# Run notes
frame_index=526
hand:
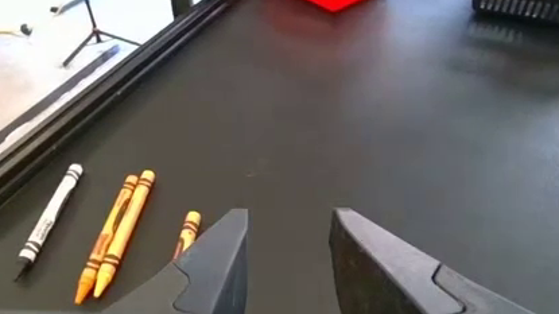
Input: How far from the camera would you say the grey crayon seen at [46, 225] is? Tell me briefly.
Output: I'd estimate 25.3 cm.
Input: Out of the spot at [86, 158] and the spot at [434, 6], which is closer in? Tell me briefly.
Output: Closer: the spot at [86, 158]
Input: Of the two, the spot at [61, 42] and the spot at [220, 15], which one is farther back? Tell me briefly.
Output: The spot at [61, 42] is more distant.
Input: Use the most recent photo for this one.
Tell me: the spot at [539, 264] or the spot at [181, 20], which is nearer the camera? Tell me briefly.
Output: The spot at [539, 264] is nearer the lens.
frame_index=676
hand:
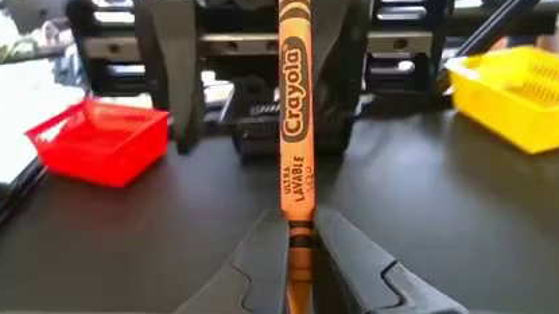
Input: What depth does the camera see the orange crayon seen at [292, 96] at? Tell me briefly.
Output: Roughly 10.2 cm.
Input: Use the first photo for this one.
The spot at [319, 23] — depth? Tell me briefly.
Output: 46.2 cm from the camera.
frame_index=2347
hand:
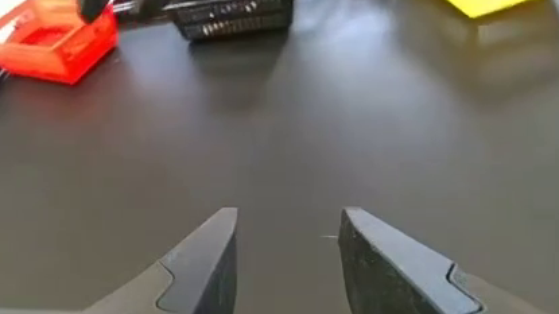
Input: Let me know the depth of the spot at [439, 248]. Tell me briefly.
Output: 28.1 cm from the camera.
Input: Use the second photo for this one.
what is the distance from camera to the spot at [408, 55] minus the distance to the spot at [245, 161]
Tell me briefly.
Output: Estimated -29.1 cm.
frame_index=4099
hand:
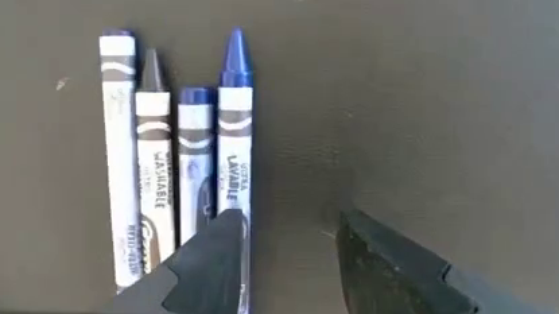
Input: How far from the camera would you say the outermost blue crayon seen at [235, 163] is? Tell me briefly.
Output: It's roughly 11.1 cm from the lens.
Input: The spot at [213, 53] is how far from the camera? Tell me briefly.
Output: Roughly 10.9 cm from the viewpoint.
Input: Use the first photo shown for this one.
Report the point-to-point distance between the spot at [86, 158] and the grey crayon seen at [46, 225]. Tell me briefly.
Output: I get 7.0 cm.
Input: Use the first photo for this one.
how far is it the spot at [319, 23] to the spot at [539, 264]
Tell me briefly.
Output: My estimate is 30.7 cm.
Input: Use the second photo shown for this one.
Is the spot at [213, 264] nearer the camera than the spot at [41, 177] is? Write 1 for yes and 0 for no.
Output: 1
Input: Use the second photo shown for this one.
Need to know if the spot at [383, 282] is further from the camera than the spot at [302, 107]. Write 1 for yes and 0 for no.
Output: 0
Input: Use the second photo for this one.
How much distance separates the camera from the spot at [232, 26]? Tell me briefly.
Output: That's 20.0 cm.
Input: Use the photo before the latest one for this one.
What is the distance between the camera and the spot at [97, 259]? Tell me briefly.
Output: Approximately 30.9 cm.
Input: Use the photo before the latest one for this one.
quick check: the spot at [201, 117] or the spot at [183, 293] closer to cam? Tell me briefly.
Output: The closer one is the spot at [183, 293].
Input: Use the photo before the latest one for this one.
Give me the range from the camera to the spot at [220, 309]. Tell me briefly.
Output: Roughly 8.1 cm from the viewpoint.
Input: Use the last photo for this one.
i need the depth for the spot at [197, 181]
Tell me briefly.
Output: About 11.2 cm.
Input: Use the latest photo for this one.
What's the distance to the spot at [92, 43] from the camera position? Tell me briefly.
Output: Estimated at 11.0 cm.
